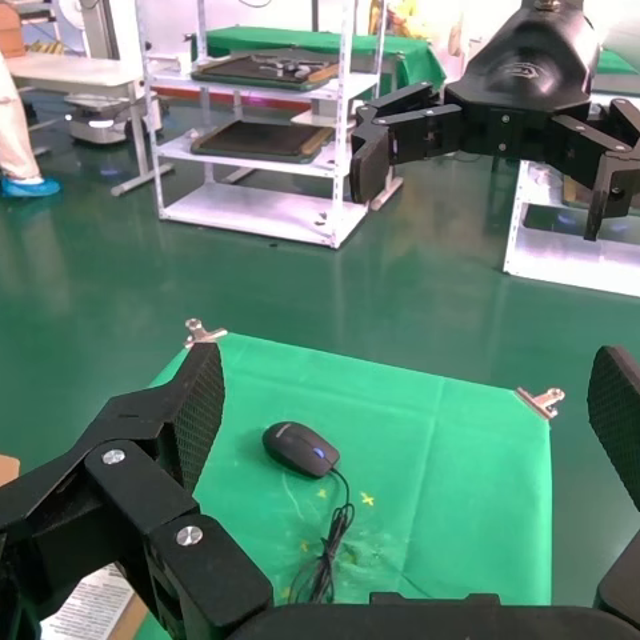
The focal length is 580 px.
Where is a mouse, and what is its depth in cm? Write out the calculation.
Pixel: (296, 447)
Edge pixels: (287, 465), (312, 431)
Apparent span = sqrt((312 - 287)**2 + (465 - 431)**2) = 42 px
True span ~ 5.0 cm
Distance = focal length * true span / apparent span = 580 * 5.0 / 42 = 69.0 cm
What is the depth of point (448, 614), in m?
0.072
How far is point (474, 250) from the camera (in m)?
2.777
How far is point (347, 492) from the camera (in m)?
0.675
